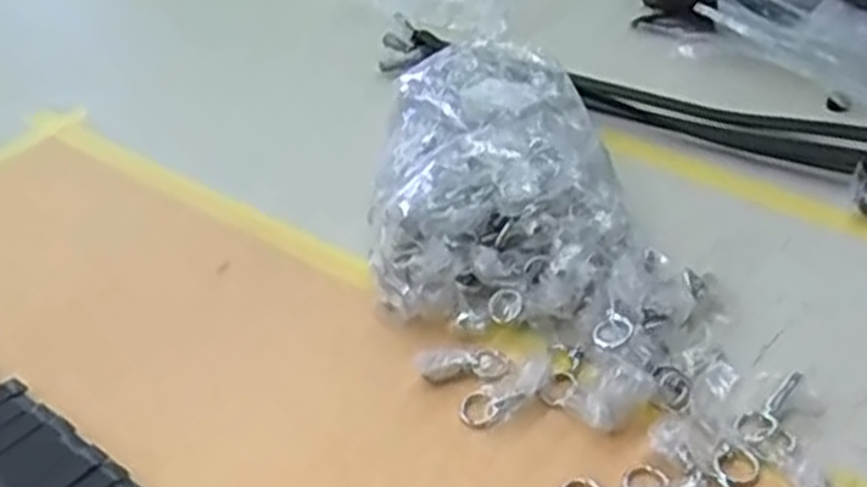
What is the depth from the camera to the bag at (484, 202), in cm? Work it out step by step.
Edges: (482, 41), (482, 328)
Physical size across the line of sight ≈ 19.5 cm
Apparent size = 328 − 41 = 287 px
Focal length ≈ 910 px
Depth = focal length × physical size / apparent size = 910 × 19.5 / 287 = 61.8 cm
